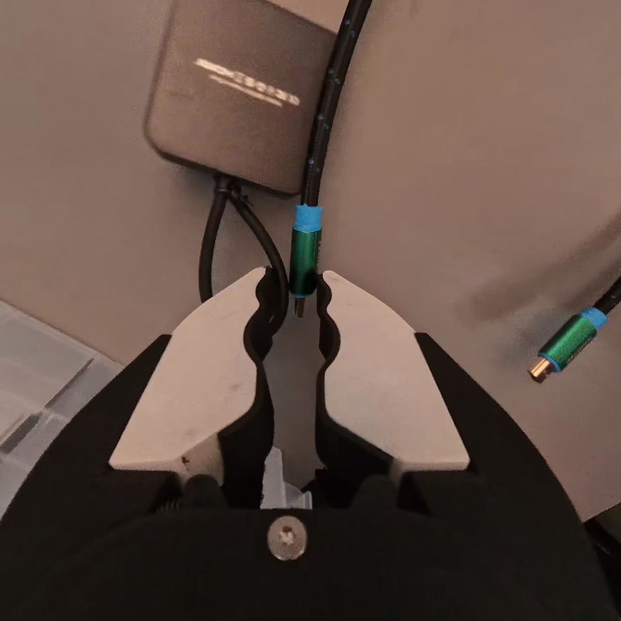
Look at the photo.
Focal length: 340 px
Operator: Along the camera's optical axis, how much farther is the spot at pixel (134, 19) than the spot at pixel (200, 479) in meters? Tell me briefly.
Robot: 0.065 m more distance.
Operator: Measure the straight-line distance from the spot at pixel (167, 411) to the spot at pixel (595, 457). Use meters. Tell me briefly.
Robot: Around 0.293 m, point to point.
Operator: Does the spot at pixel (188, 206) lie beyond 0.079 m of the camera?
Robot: yes
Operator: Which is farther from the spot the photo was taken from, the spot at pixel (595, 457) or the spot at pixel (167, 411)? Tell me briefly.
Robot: The spot at pixel (595, 457), I'd say.
